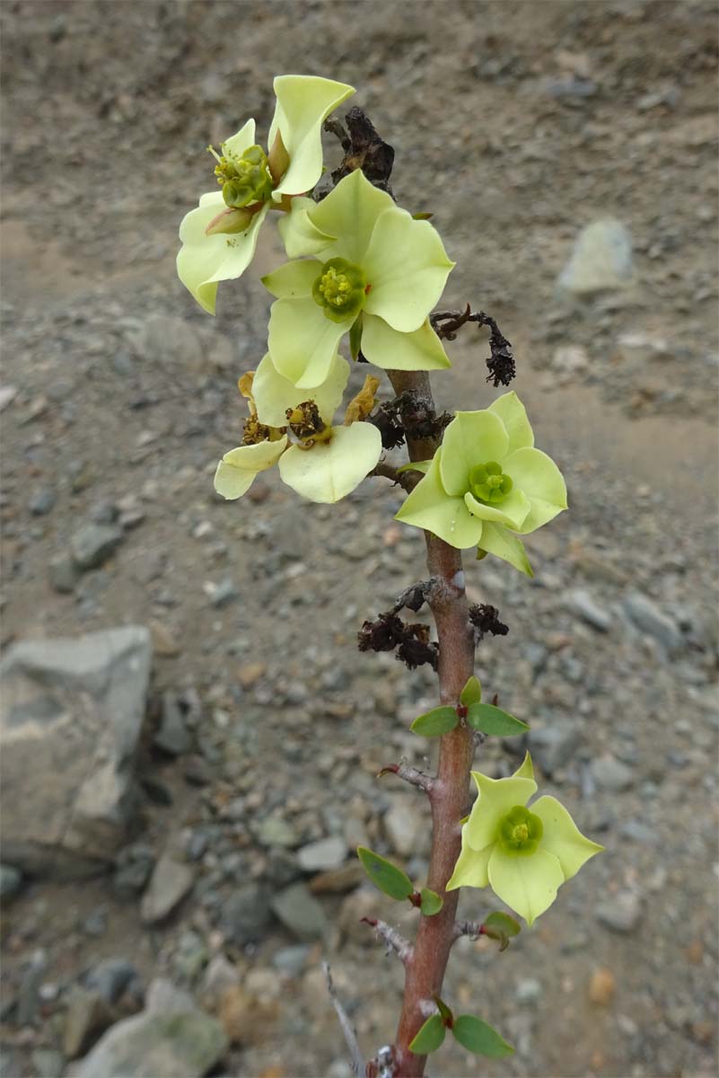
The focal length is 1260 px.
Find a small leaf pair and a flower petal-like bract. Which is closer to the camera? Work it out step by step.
Small leaf pair: at (460, 1034), depth ≈ 22.1 cm
Flower petal-like bract: at (302, 126), depth ≈ 19.7 cm
Compare the depths: 19.7 < 22.1
Answer: flower petal-like bract
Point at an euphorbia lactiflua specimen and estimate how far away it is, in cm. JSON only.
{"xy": [457, 506], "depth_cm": 20.0}
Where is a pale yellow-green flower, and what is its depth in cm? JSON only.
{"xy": [255, 184], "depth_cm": 20.0}
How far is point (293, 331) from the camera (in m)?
0.196
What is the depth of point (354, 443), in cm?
19.7
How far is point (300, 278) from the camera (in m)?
0.197
